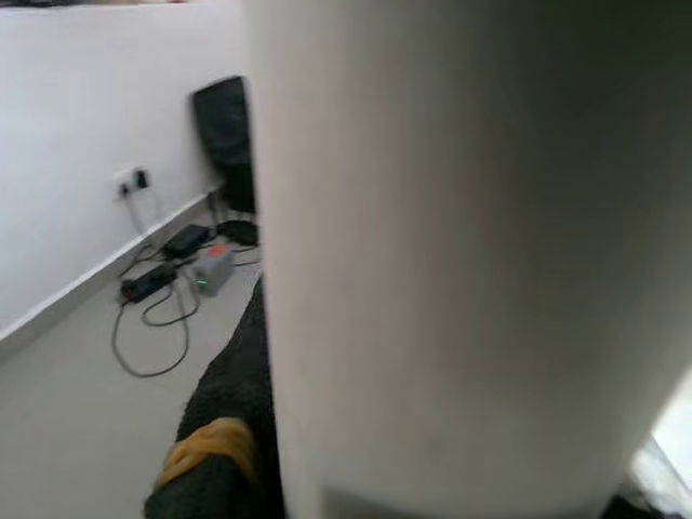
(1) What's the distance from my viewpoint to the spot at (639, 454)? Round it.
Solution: 0.06 meters
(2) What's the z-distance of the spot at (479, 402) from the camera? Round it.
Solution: 0.05 meters
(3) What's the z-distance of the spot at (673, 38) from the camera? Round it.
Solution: 0.04 meters
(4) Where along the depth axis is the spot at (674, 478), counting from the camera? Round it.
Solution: 0.06 meters
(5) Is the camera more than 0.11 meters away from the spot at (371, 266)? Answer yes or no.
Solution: No
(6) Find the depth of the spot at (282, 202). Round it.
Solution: 0.05 meters
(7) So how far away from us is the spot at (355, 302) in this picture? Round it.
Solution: 0.05 meters
